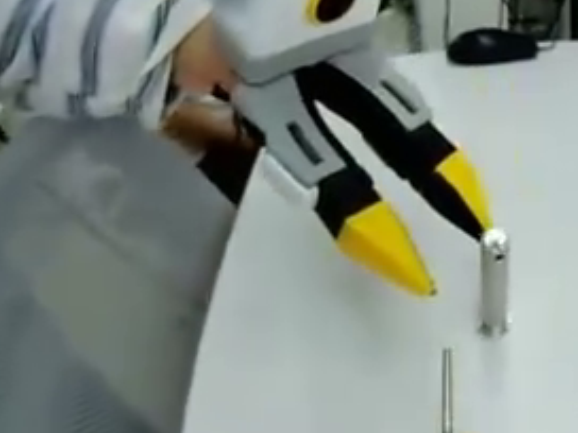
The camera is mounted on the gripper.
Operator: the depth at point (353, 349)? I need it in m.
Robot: 0.233 m or so.
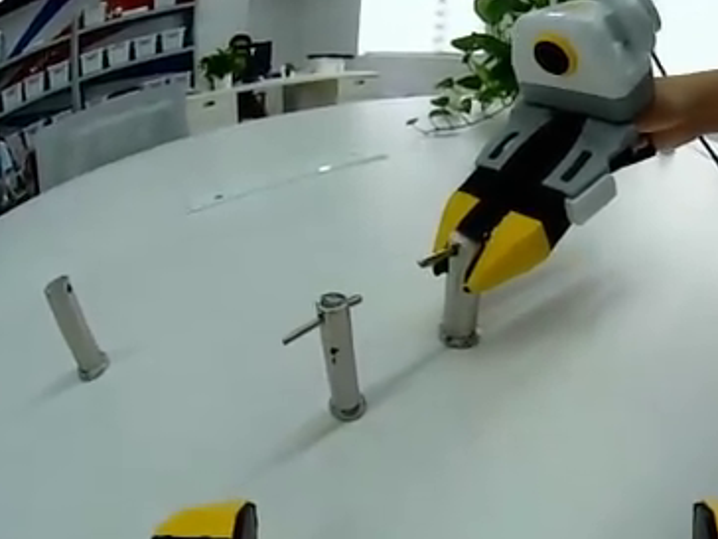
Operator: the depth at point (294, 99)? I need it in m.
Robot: 3.598 m or so.
